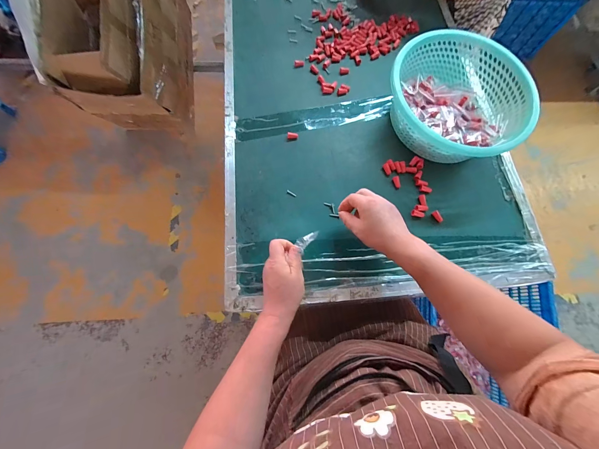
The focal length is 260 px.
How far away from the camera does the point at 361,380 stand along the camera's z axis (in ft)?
1.008

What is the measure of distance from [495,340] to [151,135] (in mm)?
1701

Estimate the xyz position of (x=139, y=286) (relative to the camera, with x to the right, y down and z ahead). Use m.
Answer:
(-0.721, 0.279, 1.165)

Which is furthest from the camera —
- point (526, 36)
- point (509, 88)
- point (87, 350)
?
point (526, 36)

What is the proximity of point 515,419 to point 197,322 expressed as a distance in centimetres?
118.2

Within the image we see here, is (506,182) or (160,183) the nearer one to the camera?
(506,182)

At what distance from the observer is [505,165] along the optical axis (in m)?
0.553

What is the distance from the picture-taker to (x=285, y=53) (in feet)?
2.108

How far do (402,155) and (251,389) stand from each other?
1.667 feet

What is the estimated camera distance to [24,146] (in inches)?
54.02

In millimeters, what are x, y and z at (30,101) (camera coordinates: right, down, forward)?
(-1440, -659, 1383)

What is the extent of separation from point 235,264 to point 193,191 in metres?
1.006

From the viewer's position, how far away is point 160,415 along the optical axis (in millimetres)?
1010

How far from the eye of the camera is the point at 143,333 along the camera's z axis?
111.1cm

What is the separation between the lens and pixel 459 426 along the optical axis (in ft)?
0.613

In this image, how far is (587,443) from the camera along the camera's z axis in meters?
0.201

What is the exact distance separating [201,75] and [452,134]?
141.5 centimetres

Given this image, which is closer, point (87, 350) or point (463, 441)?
point (463, 441)

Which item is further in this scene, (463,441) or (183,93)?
(183,93)

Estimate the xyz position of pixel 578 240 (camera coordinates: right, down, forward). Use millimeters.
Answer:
(1415, 83, 1309)

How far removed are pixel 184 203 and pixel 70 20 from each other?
845mm

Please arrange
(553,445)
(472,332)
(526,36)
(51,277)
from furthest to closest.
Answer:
(526,36)
(51,277)
(472,332)
(553,445)

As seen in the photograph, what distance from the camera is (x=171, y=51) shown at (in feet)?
3.645
